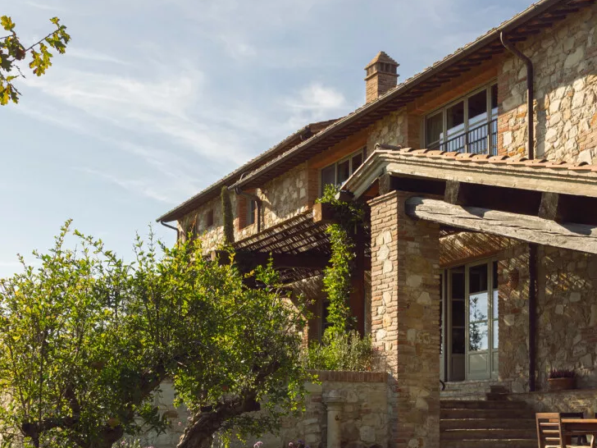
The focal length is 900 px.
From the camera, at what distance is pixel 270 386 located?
264 inches

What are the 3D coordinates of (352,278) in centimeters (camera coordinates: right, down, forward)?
(108, 110, 1801)

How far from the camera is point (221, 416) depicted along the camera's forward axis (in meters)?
6.63

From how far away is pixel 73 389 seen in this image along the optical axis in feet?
20.4

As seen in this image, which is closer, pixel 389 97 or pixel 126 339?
pixel 126 339

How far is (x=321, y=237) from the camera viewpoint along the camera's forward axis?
1536cm

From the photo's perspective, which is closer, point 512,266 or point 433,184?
point 433,184

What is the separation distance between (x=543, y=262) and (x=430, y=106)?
3.74 m

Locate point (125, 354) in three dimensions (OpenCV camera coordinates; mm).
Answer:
(-1187, 899, 6256)

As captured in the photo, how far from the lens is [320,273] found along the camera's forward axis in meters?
18.5

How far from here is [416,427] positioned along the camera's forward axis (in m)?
11.4

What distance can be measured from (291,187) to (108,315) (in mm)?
14779

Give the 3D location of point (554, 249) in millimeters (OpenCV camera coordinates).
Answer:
(3874, 388, 13424)

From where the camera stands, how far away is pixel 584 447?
9646mm

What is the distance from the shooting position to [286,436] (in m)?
11.5

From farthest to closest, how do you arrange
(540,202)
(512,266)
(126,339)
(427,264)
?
(512,266) → (427,264) → (540,202) → (126,339)

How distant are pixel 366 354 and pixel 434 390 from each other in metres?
1.75

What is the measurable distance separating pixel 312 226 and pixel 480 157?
461 cm

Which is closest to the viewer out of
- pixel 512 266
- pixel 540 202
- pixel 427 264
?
pixel 540 202

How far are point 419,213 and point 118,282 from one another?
19.8 feet

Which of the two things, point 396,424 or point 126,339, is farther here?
point 396,424

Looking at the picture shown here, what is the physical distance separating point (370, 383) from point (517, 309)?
150 inches

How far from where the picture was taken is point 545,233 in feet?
30.7
